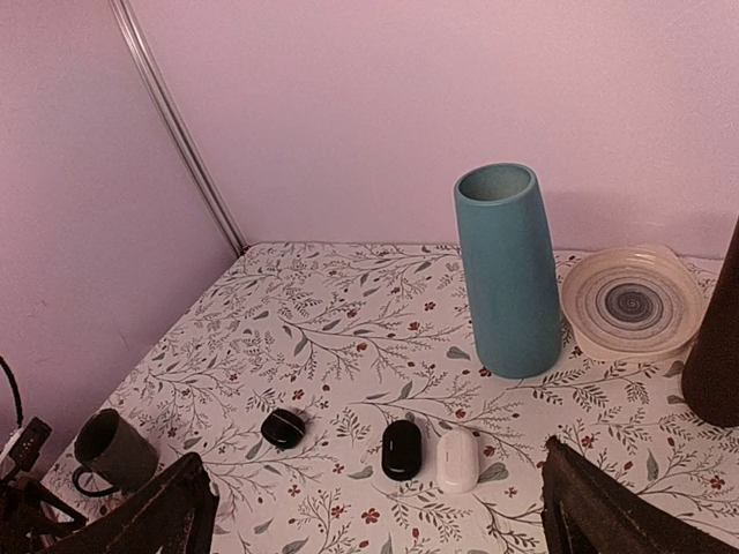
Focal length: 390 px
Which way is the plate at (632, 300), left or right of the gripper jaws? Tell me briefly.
Right, as far as I can tell.
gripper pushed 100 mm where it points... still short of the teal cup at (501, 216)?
yes
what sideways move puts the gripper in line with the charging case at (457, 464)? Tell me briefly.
Best guess: 77 mm to the right.
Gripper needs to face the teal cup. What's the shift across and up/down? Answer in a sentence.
The offset is 98 mm to the right and 6 mm up.
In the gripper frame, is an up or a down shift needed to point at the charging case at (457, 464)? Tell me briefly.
The gripper should go down.
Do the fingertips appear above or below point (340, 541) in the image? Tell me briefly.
The fingertips appear above point (340, 541) in the image.
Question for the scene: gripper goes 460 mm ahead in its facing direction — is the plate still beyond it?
no
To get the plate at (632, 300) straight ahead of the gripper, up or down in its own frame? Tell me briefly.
You'd move down.
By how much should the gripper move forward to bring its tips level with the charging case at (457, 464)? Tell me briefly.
The charging case at (457, 464): 154 mm.
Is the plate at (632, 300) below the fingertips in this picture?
No.
